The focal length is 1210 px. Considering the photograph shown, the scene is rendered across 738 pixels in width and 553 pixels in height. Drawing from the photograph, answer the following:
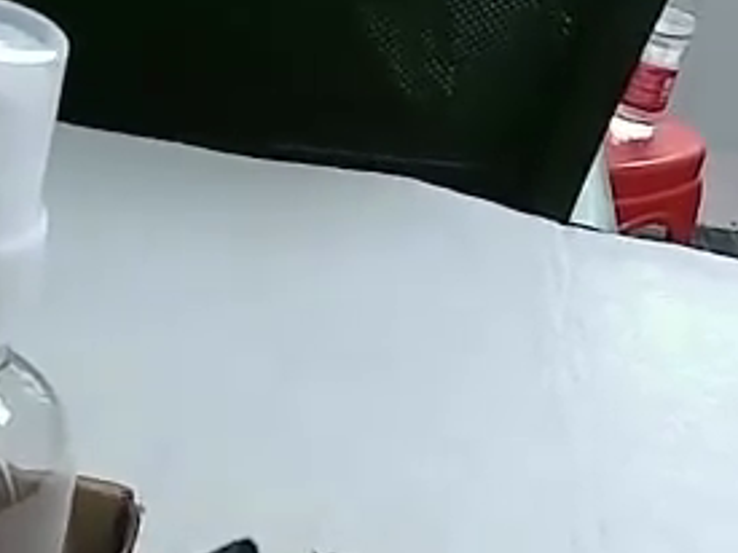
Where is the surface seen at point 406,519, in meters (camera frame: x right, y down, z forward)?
(0.011, 0.068, 0.336)

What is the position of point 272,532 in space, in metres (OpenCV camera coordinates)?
(-0.026, 0.069, 0.319)

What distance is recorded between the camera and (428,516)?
34.0 cm

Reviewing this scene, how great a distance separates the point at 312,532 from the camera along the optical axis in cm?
32.2

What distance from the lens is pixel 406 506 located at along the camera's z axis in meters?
0.342

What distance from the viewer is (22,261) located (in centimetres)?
16.9

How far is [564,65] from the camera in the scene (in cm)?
67.5

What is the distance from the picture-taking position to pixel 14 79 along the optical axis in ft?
0.504

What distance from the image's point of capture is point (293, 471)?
0.343 metres

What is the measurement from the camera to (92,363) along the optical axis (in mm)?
362
